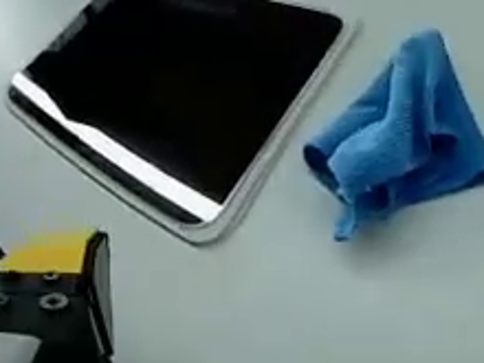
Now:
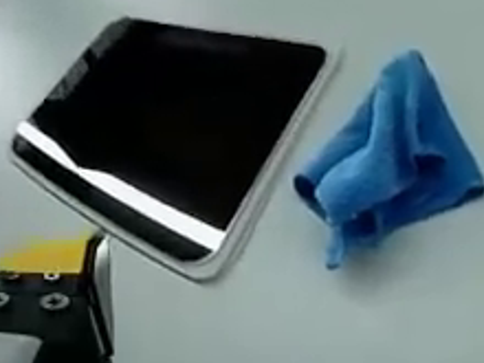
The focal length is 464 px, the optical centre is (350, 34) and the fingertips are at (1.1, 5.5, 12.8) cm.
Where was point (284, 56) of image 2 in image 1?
[299, 23]
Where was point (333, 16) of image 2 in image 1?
out of view
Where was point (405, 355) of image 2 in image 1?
[407, 335]
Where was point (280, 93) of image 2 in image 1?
[292, 61]
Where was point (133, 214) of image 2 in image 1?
[122, 173]
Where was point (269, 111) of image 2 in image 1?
[280, 78]
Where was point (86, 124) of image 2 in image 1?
[81, 78]
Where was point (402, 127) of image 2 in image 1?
[419, 103]
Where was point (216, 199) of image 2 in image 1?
[213, 164]
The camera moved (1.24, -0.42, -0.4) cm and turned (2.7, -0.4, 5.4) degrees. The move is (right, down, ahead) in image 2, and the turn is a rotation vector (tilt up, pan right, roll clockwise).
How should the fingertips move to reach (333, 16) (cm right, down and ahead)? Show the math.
In image 1: out of view, so can't triangulate
Depth ≈ 32.1 cm
Right of the camera = (x − centre x) × depth ÷ focal length = (333 − 350) × 32.1 ÷ 464 = -1.2 cm
Down from the camera = (y − centre y) × depth ÷ focal length = (16 − 34) × 32.1 ÷ 464 = -1.2 cm
From the fingertips = (right, down, depth) − fingertips = (-1.2, -1.2, 32.1) − (1.1, 5.5, 12.8) = (-2.3, -6.7, 19.3) cm
If I closed now, would that point be between the fingertips? no
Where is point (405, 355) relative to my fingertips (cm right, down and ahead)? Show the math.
In image 1: (407, 335)
Lens distortion: too large to triangulate
Depth ≈ 15.1 cm
Right of the camera ≈ 2.2 cm
Down from the camera ≈ 12.7 cm
From the fingertips = (right, down, depth) − fingertips = (2.2, 12.7, 15.1) − (1.1, 5.5, 12.8) = (1.1, 7.2, 2.3) cm
If I closed now, would that point be between the fingertips? no
